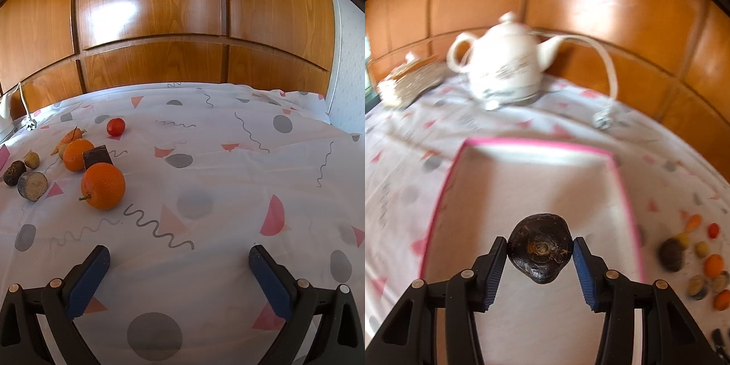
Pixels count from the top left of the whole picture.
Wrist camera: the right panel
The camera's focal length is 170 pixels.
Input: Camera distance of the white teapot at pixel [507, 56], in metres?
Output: Maybe 0.230 metres.
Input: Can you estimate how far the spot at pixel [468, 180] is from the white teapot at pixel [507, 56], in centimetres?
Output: It's about 21.8 centimetres.
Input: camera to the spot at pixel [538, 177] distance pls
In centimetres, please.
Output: Roughly 20.3 centimetres.
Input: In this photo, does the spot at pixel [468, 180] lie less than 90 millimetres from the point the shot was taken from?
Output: no
